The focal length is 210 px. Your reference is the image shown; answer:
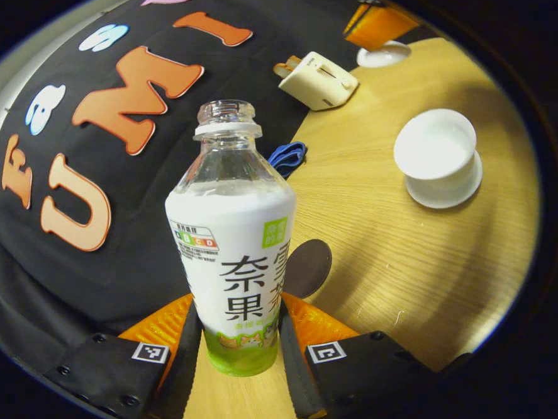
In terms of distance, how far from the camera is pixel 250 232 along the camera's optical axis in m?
0.072

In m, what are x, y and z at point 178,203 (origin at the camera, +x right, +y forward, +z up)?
(-0.038, 0.069, 0.003)

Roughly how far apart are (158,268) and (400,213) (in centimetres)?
61.1

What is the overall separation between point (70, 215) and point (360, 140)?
0.747 meters

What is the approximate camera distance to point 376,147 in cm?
27.3

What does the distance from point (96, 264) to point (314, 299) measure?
627 millimetres

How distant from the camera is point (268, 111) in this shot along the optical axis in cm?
51.7

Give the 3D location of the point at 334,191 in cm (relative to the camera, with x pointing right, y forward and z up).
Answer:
(8.8, 30.9, 3.2)

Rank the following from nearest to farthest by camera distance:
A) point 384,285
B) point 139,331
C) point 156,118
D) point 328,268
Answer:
point 139,331 → point 384,285 → point 328,268 → point 156,118

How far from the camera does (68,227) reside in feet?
1.118

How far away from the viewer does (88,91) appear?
263 millimetres

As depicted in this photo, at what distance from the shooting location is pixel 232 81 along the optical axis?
0.450 m

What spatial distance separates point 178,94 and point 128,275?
633mm

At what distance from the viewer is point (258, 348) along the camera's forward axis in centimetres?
10.2

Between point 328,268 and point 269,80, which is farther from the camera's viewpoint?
point 269,80

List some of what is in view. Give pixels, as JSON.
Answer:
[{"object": "white teacup", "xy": [435, 150]}, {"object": "clear uncapped water bottle", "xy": [232, 244]}]

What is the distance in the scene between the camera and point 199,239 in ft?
0.234

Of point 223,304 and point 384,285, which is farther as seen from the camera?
point 384,285
